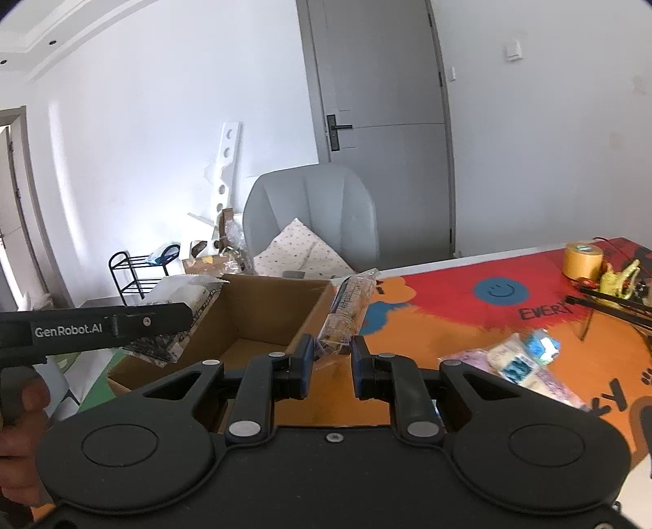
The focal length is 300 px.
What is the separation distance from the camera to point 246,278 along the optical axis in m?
0.349

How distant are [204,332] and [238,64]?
183.2 centimetres

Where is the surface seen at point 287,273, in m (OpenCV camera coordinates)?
(-0.155, 0.013, 0.974)

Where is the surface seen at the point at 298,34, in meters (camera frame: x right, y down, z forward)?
(-0.228, -1.439, 1.447)

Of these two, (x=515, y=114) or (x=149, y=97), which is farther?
(x=149, y=97)

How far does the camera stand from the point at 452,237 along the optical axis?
2.020 meters

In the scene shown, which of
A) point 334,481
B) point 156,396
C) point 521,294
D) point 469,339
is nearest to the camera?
point 334,481

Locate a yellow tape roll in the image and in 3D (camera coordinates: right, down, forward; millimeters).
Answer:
(582,261), at (419, -14, 390)

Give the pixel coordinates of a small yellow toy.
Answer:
(620, 277)

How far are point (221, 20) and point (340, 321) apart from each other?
2.152m

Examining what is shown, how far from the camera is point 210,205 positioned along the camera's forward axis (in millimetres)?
1793

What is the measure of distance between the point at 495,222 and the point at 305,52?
1475 millimetres

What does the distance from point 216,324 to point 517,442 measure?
36.3 cm

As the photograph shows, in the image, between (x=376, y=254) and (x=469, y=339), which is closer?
(x=469, y=339)

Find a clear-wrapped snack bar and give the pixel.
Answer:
(346,313)

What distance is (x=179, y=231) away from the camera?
1893mm

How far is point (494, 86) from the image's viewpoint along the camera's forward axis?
1.081 m

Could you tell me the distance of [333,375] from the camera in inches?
12.82

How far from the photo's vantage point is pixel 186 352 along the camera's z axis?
0.304 meters

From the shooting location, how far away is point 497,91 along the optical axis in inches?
42.30
